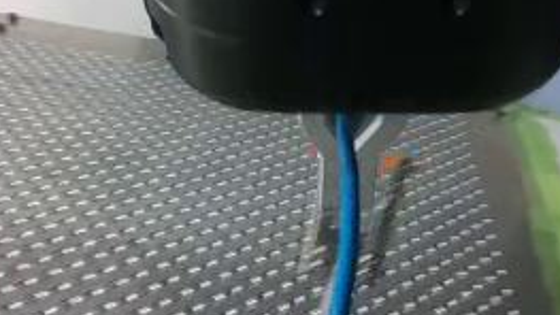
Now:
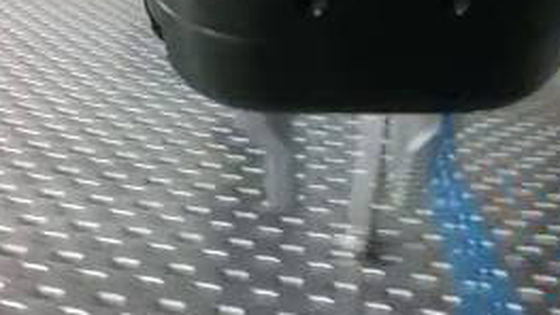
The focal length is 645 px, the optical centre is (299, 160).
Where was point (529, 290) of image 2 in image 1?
out of view
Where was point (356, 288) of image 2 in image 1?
out of view
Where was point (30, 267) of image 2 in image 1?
out of view
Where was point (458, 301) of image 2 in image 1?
out of view
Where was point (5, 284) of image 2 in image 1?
out of view
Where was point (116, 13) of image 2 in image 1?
[131, 117]
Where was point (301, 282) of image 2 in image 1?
out of view
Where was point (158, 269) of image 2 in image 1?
out of view
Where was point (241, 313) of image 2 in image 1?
out of view
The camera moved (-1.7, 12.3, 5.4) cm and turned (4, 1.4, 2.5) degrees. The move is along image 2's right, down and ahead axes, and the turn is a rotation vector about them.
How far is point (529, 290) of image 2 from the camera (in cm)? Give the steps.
In image 1: out of view, so can't triangulate
Estimated depth ≈ 24.9 cm
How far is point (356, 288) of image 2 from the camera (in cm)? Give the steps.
In image 1: out of view, so can't triangulate
Estimated depth ≈ 23.8 cm
